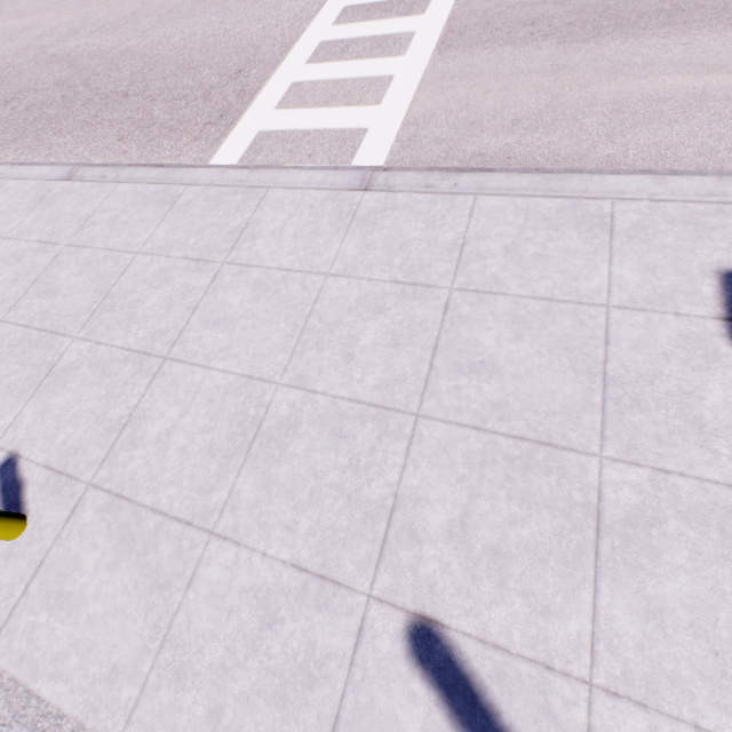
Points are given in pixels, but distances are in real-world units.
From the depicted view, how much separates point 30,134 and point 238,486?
963 cm

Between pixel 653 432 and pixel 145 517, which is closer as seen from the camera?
pixel 653 432

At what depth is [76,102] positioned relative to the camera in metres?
7.98

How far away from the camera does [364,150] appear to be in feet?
16.5

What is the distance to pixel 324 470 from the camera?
2768mm

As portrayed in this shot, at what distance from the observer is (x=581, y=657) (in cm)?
200

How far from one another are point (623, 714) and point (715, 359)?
7.45 feet

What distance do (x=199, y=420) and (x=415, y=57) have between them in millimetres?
6554

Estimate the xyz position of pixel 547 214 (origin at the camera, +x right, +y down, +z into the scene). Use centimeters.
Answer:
(174, -145, 351)

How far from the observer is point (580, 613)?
208 cm

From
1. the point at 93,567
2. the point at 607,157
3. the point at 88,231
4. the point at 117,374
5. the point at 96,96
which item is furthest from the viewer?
the point at 96,96

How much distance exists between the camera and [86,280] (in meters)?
4.46

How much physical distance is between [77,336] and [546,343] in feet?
15.5

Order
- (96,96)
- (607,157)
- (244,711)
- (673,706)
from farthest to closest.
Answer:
(96,96), (607,157), (244,711), (673,706)

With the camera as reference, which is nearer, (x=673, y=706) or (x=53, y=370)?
(x=673, y=706)

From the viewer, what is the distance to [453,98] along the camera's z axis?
520 cm

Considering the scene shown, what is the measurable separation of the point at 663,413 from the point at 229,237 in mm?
4461

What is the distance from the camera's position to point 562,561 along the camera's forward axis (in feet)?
7.27

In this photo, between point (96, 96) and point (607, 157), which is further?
point (96, 96)

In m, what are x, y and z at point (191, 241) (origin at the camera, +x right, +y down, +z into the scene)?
(-2.10, -1.50, 4.41)

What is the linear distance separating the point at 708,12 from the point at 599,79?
1.96 m

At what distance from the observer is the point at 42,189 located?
5805mm

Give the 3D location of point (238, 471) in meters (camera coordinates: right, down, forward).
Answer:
(-1.01, 0.84, 2.90)
